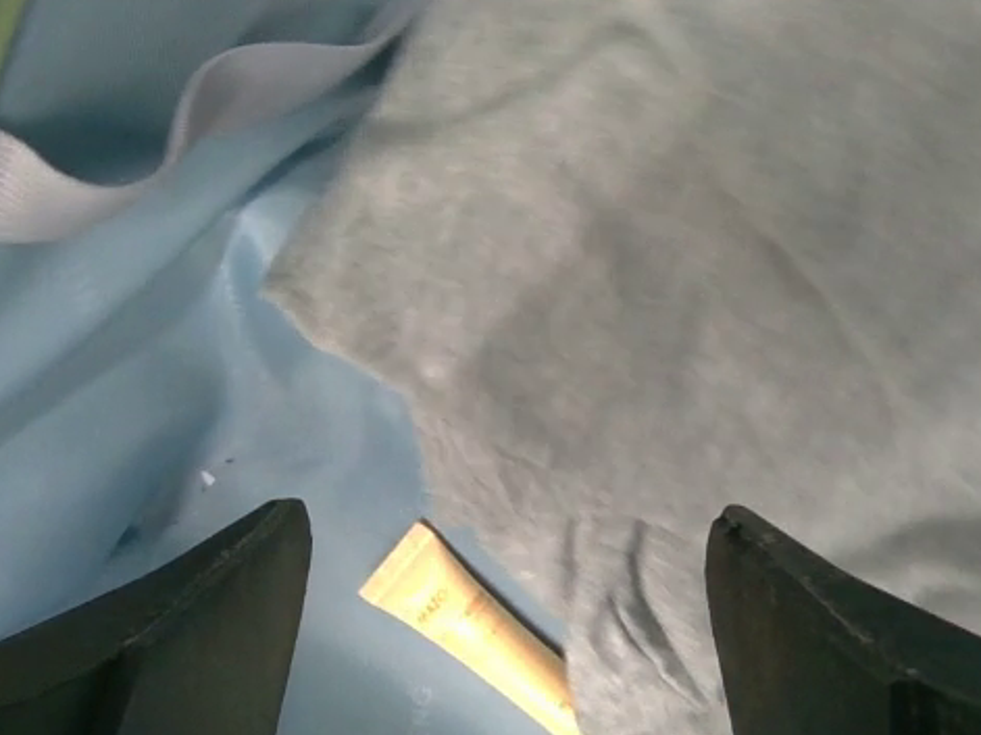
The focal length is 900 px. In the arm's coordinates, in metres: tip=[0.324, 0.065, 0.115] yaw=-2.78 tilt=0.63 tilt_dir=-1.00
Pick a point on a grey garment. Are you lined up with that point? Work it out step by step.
Grey garment: at (863, 219)
Where the gripper would land if lowered vertically: (538, 436)
Gap right in the image: about 0.060 m
Gap up in the image: about 0.049 m
Image right, in the arm's axes = (cos(yaw), sin(yaw)) = (cos(-2.78), sin(-2.78)) = (-0.935, -0.354)
Image up, in the arm's axes = (-sin(yaw), cos(yaw)) = (0.354, -0.935)
Move = gap right * image right + gap up * image up = 0.060 * (-0.935, -0.354) + 0.049 * (0.354, -0.935) = (-0.039, -0.067) m
Goal = tip + move = (0.324, 0.065) + (-0.039, -0.067) = (0.285, -0.002) m
Distance to move = sqrt((-0.039)^2 + (-0.067)^2) = 0.078 m
Lined up (within 0.02 m)? 0.078 >= 0.02, so no
